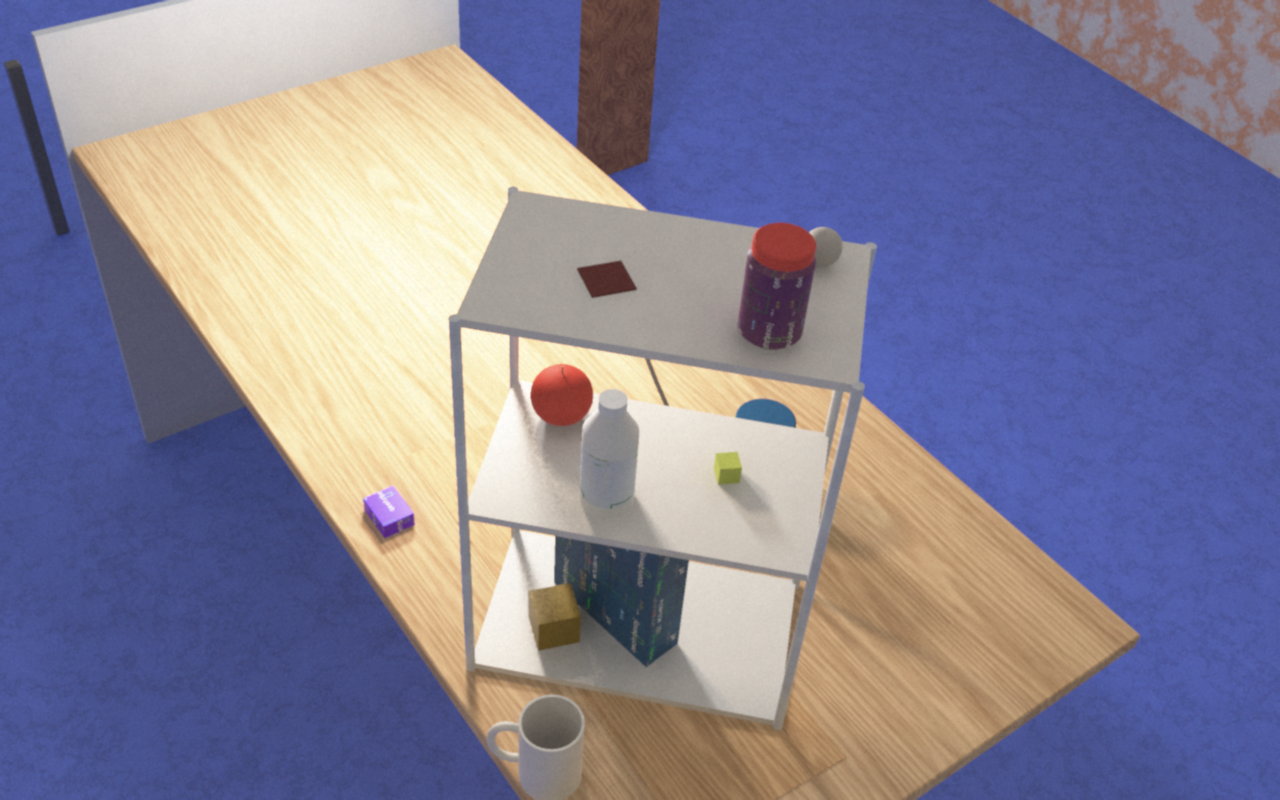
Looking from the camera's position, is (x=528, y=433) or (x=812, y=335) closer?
(x=812, y=335)

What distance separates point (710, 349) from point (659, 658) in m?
0.55

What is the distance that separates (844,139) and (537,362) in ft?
7.24

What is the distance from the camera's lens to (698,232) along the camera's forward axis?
134.8 cm

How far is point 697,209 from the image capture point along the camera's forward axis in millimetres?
3643

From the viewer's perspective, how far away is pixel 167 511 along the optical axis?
2.73m

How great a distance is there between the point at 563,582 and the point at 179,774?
3.402 ft

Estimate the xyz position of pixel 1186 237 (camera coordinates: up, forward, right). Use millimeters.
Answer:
(456, 3689, 1535)

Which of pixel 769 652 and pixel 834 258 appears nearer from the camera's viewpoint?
pixel 834 258

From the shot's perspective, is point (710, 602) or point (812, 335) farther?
point (710, 602)

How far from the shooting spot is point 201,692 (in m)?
2.42

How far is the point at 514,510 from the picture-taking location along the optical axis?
55.89 inches

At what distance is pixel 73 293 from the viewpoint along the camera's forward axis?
3223 millimetres

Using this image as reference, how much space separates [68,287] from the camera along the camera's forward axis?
3238mm

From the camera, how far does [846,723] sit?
5.192 feet

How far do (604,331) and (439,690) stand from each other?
141.7 cm

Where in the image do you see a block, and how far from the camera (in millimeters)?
(554, 616), 1591 millimeters

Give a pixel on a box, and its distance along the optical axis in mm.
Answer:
(388, 511), 1751 mm

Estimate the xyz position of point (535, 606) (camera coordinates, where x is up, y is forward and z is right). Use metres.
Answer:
(-0.252, 1.601, -0.127)
